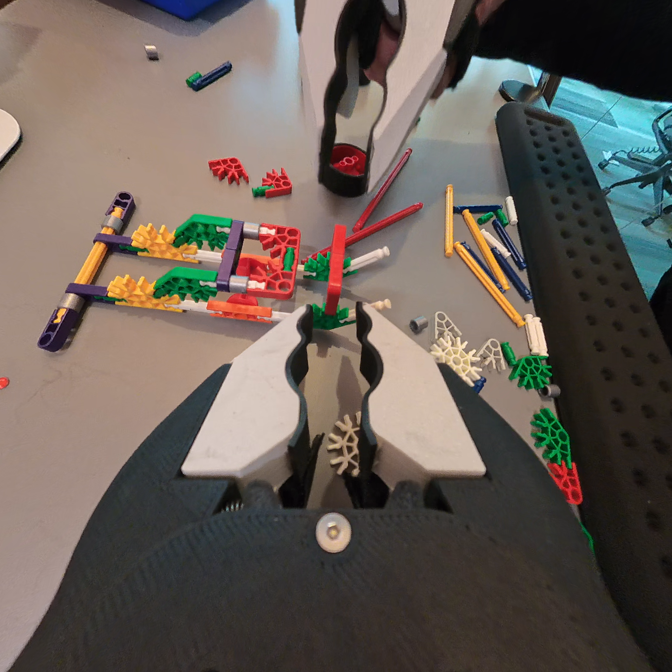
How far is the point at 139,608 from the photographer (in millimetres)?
41

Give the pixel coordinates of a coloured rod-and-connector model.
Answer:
[203,265]

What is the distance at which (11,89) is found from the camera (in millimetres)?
218

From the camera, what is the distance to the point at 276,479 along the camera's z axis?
7.0 cm

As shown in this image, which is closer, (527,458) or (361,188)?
(527,458)

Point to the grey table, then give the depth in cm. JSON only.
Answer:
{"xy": [126, 418], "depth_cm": 14.7}

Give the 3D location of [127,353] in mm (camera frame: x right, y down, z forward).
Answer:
(-117, 10, 160)

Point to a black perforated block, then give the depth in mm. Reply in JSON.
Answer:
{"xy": [582, 291], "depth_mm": 226}

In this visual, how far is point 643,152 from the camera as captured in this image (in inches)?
94.02

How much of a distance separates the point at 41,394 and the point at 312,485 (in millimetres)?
146

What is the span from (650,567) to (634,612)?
2.4 cm

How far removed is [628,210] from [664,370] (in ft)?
9.527

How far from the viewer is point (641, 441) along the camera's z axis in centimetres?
18.0

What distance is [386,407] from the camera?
0.078 m

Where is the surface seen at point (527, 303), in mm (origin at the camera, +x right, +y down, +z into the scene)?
(161, -27, 237)

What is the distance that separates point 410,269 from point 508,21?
191 mm

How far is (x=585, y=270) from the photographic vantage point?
0.235m

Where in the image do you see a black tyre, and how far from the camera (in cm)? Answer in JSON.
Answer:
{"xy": [347, 163], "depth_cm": 23.5}

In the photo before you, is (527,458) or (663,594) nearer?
(527,458)

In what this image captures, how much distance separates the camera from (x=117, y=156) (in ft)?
0.698

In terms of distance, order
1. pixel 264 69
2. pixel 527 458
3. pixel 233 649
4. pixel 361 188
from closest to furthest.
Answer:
pixel 233 649, pixel 527 458, pixel 361 188, pixel 264 69
